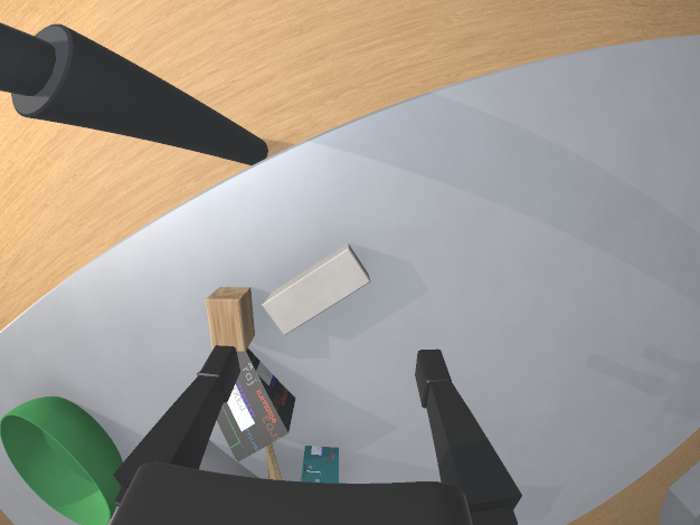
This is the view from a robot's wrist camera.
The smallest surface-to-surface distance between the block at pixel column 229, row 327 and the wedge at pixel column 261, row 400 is 0.5 cm.
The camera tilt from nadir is 12 degrees.
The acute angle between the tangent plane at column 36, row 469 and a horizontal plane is 82 degrees.
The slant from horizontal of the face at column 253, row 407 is 35 degrees.
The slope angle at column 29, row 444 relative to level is 76 degrees.
